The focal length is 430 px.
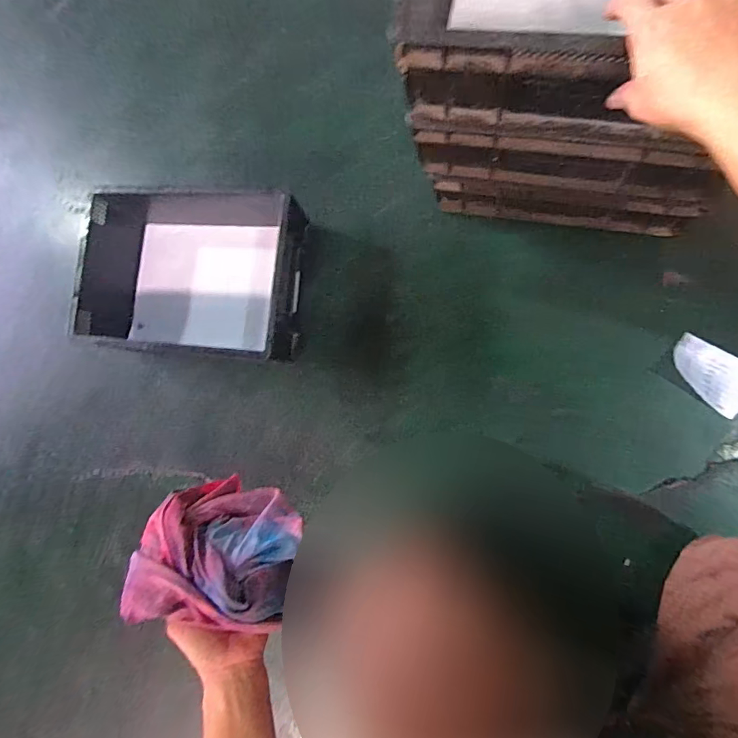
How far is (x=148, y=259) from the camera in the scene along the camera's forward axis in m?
0.762

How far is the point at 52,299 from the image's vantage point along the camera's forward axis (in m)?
0.934

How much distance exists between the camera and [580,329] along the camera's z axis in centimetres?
65.9

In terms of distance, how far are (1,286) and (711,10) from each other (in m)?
1.147

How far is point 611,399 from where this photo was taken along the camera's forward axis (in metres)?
0.640

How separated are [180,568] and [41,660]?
710 millimetres

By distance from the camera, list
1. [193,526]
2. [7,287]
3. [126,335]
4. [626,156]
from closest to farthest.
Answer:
[193,526] → [626,156] → [126,335] → [7,287]

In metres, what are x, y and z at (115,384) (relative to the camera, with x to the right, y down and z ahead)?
(-0.449, 0.028, 0.767)

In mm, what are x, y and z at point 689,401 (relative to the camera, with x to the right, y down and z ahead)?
(437, 44, 591)

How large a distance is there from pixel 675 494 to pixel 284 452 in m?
0.563

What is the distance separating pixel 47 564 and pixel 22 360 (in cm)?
44.0

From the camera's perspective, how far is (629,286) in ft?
2.048

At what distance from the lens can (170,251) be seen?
742mm

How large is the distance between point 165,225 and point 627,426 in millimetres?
806

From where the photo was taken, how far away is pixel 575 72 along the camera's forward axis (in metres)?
0.353

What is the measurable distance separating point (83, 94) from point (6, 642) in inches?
40.45

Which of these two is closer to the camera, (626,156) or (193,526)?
(193,526)

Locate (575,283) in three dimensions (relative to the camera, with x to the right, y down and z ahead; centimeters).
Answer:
(31.3, -12.9, 65.6)

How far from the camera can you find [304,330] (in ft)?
2.299

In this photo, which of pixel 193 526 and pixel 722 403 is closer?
pixel 193 526

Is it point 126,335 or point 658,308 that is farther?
point 126,335

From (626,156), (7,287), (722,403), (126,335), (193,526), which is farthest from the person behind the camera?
(7,287)

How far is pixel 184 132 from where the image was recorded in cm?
79.9
